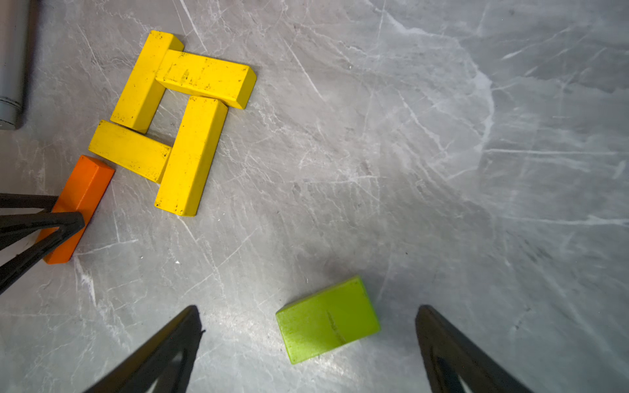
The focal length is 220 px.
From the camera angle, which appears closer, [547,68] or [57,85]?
[547,68]

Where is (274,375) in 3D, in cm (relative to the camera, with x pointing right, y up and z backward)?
(-2.2, -11.3, -14.6)

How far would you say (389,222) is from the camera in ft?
0.48

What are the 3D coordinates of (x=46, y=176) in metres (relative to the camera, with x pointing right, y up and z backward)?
(-0.277, 0.015, -0.232)

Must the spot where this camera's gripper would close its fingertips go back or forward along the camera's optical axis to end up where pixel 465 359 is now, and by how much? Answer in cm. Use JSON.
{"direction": "back", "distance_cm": 2.8}

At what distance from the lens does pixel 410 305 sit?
13.4 cm

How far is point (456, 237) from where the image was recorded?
0.442ft

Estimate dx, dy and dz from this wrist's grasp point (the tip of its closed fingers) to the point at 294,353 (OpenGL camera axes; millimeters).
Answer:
(-9, -41, -39)

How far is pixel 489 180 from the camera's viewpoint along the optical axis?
5.35 inches

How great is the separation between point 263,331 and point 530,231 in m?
0.17

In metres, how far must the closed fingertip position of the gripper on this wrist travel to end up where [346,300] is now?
0.04

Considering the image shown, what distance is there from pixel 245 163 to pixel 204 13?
0.524ft

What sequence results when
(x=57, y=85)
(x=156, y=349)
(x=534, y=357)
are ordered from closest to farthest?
(x=156, y=349)
(x=534, y=357)
(x=57, y=85)

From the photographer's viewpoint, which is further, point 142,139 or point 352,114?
point 142,139

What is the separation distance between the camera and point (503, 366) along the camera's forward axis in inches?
4.68

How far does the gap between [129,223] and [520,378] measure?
0.29 m

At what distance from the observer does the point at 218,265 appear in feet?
0.55

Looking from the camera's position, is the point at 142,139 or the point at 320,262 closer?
the point at 320,262

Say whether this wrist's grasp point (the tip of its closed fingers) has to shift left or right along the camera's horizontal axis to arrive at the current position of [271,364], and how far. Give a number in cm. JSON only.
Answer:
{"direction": "left", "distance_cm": 2.5}

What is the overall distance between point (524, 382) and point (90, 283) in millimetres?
316

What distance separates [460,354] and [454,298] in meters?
0.07

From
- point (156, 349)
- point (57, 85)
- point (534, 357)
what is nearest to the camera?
point (156, 349)

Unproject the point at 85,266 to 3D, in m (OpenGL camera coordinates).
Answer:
(-0.201, -0.063, -0.199)

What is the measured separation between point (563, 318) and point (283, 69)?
0.23 meters

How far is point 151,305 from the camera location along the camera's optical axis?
0.577ft

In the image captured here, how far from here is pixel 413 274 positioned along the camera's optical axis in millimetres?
137

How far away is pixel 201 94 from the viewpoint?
190mm
